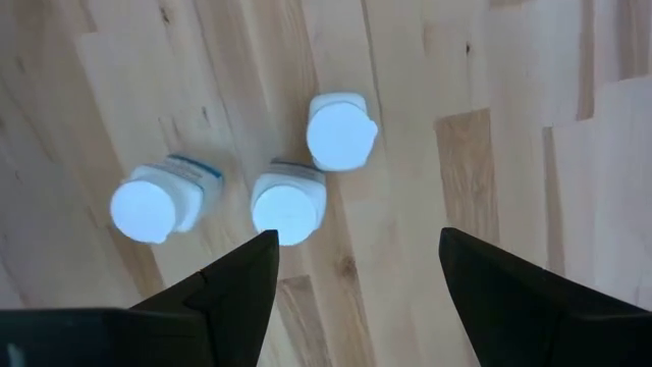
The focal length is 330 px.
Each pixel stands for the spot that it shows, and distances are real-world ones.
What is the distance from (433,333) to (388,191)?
0.510ft

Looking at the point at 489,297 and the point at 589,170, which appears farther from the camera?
the point at 589,170

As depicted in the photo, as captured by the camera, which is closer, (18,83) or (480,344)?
(480,344)

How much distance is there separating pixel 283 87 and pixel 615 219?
1.051 ft

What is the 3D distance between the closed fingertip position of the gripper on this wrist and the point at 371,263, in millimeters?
202

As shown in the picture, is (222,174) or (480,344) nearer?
(480,344)

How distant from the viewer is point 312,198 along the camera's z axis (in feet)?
0.66

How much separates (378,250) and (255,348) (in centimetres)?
22.5

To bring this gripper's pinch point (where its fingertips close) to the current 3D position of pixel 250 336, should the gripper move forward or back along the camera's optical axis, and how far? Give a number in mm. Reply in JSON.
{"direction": "back", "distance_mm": 31}

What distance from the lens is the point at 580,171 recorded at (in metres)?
0.29

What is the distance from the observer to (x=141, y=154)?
272 millimetres

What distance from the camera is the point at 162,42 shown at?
251mm

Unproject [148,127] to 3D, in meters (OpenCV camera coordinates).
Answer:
(-0.147, -0.048, 0.266)

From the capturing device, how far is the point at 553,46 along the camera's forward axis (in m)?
0.26

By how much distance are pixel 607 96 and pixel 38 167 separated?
1.564 ft

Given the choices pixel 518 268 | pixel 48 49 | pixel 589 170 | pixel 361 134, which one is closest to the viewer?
pixel 518 268

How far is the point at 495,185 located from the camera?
0.942ft

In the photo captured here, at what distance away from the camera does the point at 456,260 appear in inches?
3.72

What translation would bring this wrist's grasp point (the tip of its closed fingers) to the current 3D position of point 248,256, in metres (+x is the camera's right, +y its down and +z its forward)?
(-0.031, -0.002, -0.026)

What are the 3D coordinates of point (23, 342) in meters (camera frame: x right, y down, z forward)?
(-0.034, 0.017, 0.036)

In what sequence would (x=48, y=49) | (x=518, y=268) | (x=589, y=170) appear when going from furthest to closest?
(x=589, y=170)
(x=48, y=49)
(x=518, y=268)

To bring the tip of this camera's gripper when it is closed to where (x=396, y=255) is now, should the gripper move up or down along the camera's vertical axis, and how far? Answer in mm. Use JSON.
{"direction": "down", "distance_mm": 43}

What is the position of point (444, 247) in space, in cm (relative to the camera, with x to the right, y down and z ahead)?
(3.7, 1.9, 10.4)

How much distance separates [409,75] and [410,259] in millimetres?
160

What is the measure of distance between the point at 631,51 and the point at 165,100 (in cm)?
37.4

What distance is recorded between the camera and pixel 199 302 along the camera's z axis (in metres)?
0.06

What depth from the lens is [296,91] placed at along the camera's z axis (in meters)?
0.26
